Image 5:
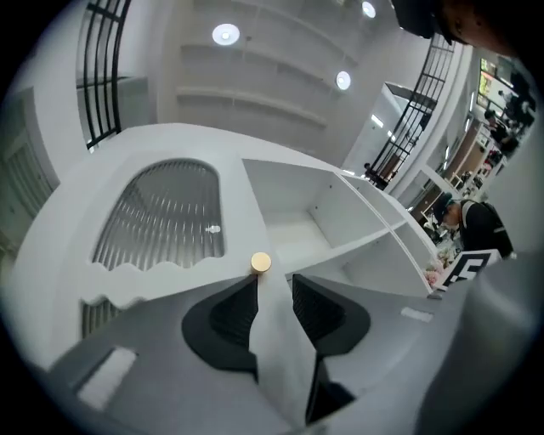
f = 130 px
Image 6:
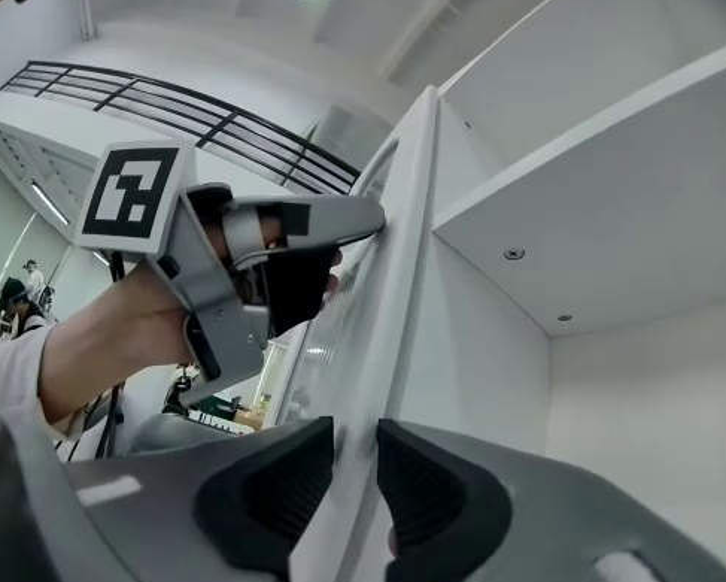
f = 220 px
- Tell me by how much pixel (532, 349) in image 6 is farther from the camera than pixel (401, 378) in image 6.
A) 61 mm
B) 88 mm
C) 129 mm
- B
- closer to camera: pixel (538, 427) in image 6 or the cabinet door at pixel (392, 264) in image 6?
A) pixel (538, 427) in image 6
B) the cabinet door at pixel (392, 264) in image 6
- B
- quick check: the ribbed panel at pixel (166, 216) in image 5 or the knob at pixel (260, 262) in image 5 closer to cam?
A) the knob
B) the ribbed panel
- A
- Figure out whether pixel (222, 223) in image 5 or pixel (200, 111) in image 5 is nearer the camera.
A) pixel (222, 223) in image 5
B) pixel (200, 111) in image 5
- A
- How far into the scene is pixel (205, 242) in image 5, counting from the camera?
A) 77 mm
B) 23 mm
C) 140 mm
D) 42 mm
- C
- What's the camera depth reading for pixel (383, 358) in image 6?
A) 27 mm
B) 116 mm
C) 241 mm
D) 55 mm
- B
